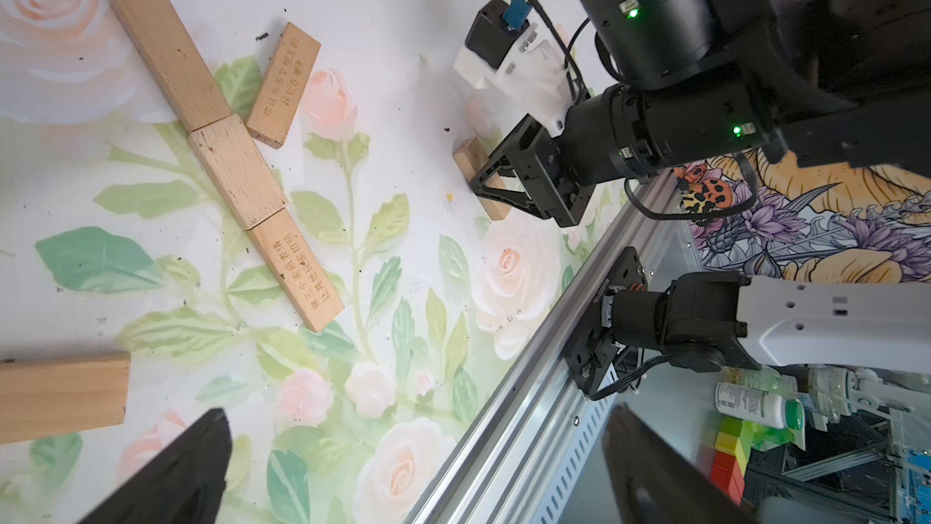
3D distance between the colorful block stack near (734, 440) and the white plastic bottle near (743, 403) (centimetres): 6.7
